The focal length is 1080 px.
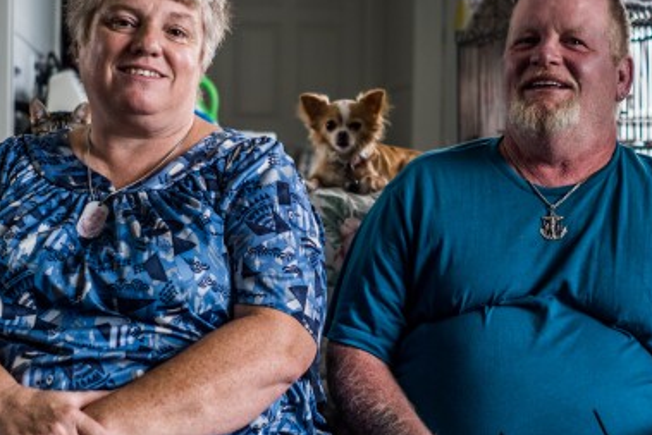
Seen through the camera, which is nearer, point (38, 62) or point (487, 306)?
point (487, 306)

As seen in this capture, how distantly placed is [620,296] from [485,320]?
0.19 meters

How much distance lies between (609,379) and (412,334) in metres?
0.28

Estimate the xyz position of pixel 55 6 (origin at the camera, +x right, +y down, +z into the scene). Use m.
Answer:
(-1.50, -1.18, 5.92)

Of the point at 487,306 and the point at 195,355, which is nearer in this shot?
the point at 195,355

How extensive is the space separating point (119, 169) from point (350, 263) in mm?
379

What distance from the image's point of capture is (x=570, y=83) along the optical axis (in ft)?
5.36

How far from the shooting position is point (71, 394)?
1271 mm

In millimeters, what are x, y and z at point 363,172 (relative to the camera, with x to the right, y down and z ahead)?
(119, -143, 3437)

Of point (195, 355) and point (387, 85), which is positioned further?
point (387, 85)

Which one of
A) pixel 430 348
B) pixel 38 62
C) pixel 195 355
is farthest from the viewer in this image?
pixel 38 62

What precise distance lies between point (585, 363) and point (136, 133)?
0.71m

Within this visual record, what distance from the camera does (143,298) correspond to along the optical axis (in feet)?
4.50

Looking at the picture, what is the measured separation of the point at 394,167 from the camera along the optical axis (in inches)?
140

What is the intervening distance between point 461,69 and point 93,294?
330cm

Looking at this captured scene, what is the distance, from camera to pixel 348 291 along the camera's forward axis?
5.29ft

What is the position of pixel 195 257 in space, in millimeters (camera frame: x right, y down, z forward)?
(-172, 52, 1405)

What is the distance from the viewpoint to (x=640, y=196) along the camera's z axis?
1.61 meters

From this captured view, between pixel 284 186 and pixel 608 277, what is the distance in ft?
1.58

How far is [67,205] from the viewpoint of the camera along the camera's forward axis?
4.82 ft

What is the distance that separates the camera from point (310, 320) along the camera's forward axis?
1.41m

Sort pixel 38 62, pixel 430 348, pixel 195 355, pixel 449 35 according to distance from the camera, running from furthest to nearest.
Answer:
1. pixel 449 35
2. pixel 38 62
3. pixel 430 348
4. pixel 195 355

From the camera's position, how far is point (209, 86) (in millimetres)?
3463
